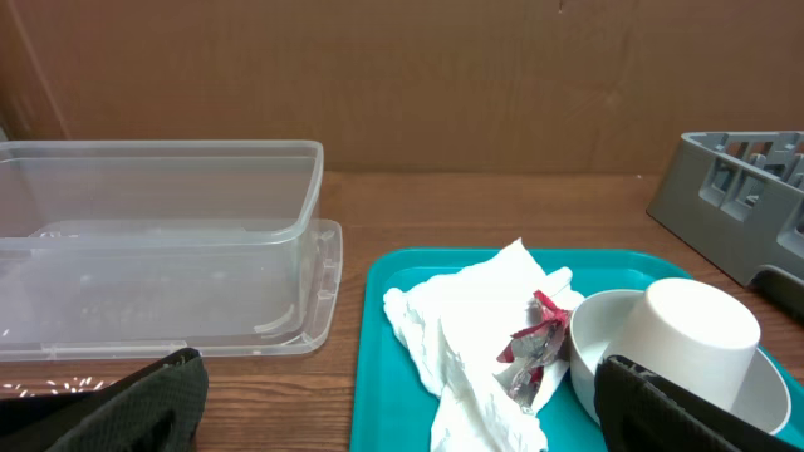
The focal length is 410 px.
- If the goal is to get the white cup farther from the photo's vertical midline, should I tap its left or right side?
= left
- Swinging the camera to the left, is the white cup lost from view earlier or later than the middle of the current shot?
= earlier
